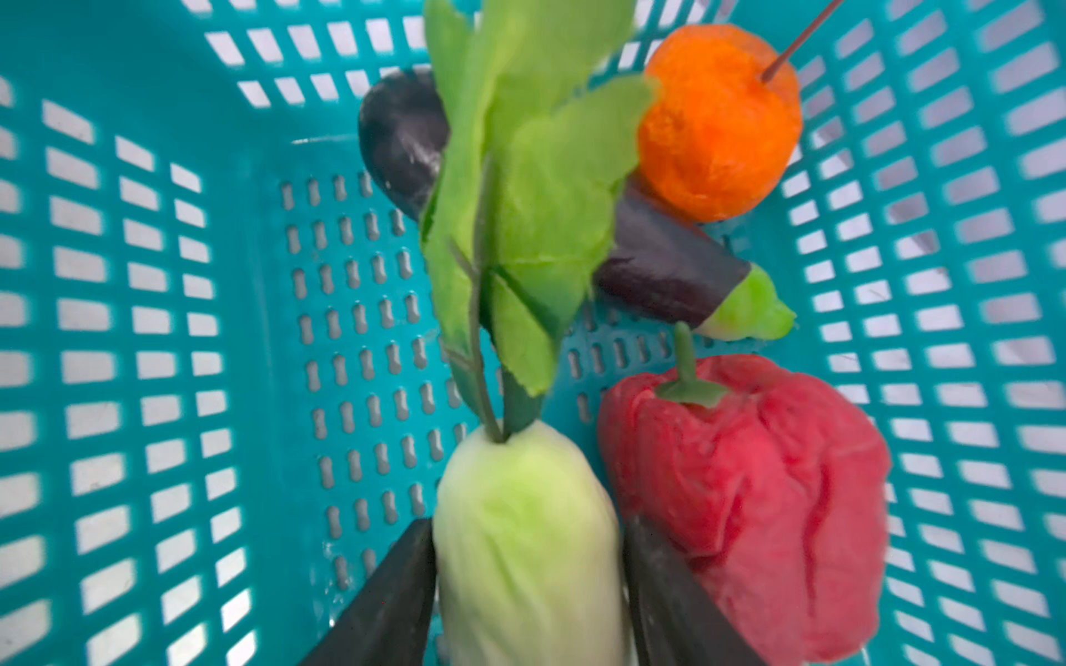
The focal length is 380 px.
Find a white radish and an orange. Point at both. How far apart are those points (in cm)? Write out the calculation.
White radish: pixel (519, 479), depth: about 7.9 cm
Orange: pixel (722, 127), depth: about 11.2 cm
Gap across the image: about 10.5 cm
Depth gap = 11.2 - 7.9 = 3.3 cm
Distance = sqrt(gap across the image^2 + depth gap^2) = sqrt(10.5^2 + 3.3^2) = 11.0 cm
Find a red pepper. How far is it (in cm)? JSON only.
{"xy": [749, 495], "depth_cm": 7.9}
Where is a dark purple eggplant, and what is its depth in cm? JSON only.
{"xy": [663, 259], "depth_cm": 11.5}
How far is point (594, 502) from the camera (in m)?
0.083
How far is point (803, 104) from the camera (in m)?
0.133
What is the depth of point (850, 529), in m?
0.082
